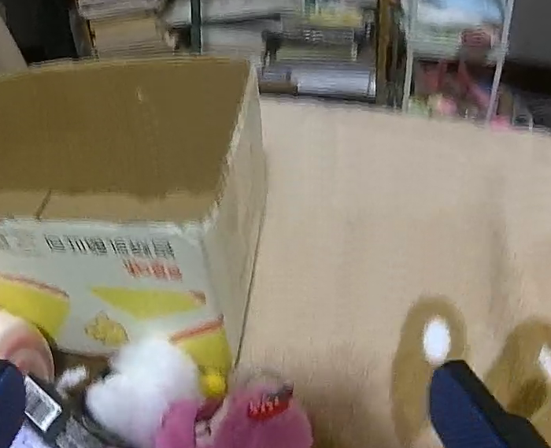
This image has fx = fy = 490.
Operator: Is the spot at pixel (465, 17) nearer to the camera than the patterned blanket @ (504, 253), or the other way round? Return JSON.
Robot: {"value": "patterned blanket @ (504, 253)"}
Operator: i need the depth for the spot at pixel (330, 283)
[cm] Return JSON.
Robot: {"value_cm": 30.0}
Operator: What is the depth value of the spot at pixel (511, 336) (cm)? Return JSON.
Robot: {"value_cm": 26.2}
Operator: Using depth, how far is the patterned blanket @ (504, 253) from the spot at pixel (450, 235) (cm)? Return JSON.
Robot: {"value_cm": 4.1}
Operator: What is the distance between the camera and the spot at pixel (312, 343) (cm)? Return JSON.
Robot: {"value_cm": 27.0}
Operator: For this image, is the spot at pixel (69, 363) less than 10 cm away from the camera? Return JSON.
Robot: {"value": false}
